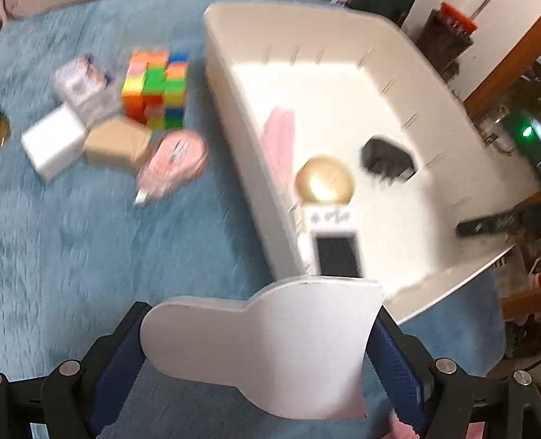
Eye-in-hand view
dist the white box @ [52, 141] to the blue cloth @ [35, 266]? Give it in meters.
0.117m.
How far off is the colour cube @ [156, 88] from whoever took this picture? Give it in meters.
0.236m.
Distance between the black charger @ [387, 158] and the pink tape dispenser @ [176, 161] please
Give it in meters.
0.220m.
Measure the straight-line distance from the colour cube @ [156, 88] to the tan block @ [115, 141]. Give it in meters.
0.061m.
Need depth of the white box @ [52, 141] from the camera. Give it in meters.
0.219m.
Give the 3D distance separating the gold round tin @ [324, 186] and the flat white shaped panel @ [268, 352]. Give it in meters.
0.209m.
